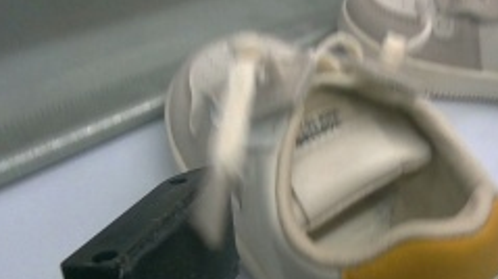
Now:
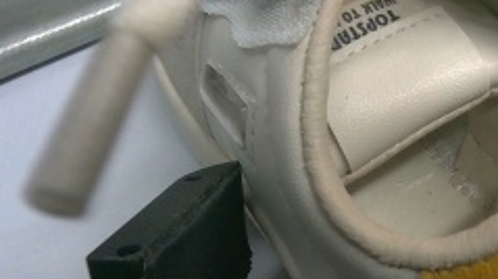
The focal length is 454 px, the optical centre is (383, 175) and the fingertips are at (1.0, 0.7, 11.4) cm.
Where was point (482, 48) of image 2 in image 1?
[393, 142]
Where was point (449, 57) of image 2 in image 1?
[372, 148]
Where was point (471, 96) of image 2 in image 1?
[388, 172]
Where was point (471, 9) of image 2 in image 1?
[389, 115]
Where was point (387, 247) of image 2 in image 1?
[322, 256]
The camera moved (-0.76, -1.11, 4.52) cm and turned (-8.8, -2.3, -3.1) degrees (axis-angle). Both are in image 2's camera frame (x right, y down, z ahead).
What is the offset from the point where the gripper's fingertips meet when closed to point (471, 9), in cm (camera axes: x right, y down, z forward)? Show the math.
Match in image 1: (389, 115)
Lens distortion: small
Without the rotation = (389, 115) rotated by (8.8, 2.3, 3.1) degrees = (413, 43)
Disparity in x = 413 - 471 = -58 px
Pixels from centre = 413 - 383 = 30 px
Depth = (focal length * move right - pixels from centre * move ahead) / disparity = (454 * (-0.76) - 30 * 4.52) / (-58) = (-345.04 - 135.6) / (-58) = -480.64 / (-58) = 8.3 cm
Right of the camera = (x - centre x) * depth / focal length = (471 - 383) * 8.3 / 454 = 1.6 cm
Down from the camera = (y - centre y) * depth / focal length = (9 - 175) * 8.3 / 454 = -3.0 cm
From the fingertips = (right, down, depth) - fingertips = (1.6, -3.0, 8.3) - (1.0, 0.7, 11.4) = (0.6, -3.7, -3.1) cm
Between the fingers? no
